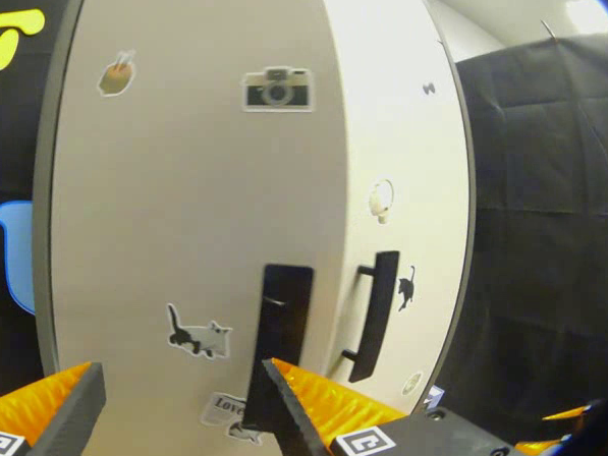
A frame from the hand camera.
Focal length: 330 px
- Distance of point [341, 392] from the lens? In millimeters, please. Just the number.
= 120
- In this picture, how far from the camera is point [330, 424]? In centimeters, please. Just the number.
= 9.3
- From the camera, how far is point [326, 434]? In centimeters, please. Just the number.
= 8.7
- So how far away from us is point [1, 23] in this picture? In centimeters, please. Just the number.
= 38.3
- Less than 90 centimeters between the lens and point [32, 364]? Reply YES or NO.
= YES
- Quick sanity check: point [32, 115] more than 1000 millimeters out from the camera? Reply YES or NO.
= NO
